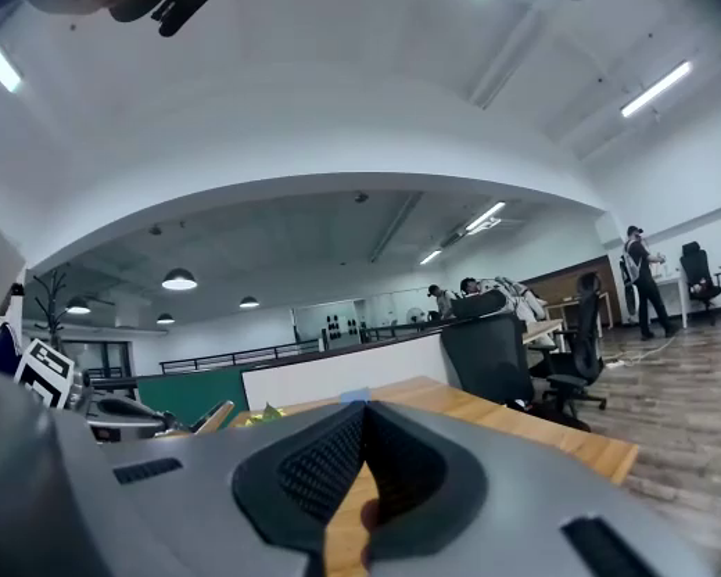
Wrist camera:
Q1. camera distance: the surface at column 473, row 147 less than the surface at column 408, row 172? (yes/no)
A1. no

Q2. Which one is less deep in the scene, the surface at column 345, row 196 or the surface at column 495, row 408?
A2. surface at column 495, row 408

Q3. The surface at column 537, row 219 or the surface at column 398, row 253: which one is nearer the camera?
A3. surface at column 537, row 219

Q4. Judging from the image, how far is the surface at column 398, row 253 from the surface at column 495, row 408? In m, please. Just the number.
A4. 5.54

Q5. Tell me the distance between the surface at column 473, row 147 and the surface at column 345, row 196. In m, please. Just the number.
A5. 2.48

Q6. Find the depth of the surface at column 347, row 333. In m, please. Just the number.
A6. 5.45

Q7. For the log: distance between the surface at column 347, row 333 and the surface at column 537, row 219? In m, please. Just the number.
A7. 5.40

